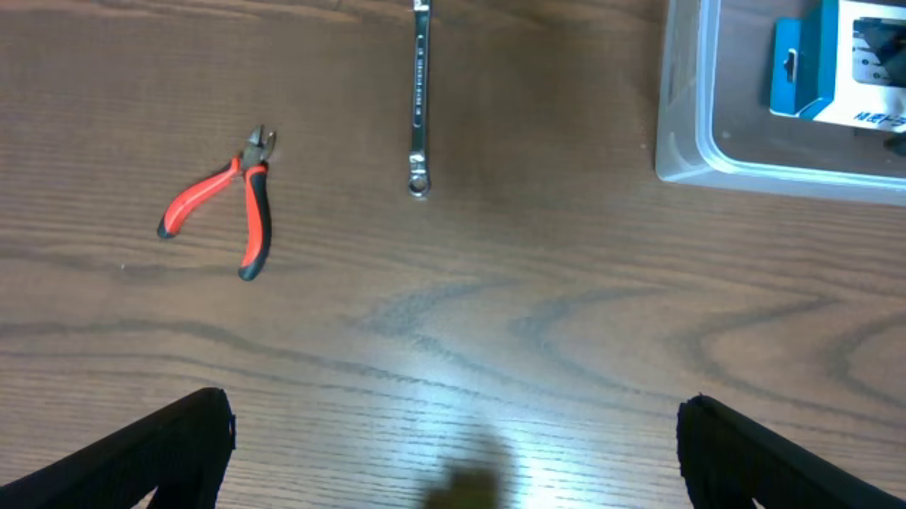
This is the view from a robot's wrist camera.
If you were aiming the camera, would you swing it left or right to put the pliers located at (247, 167) dead centre? Answer: left
After turning this image a quarter turn counterclockwise, is the silver wrench located at (419, 177) above or below the pliers located at (247, 167)? Answer: above
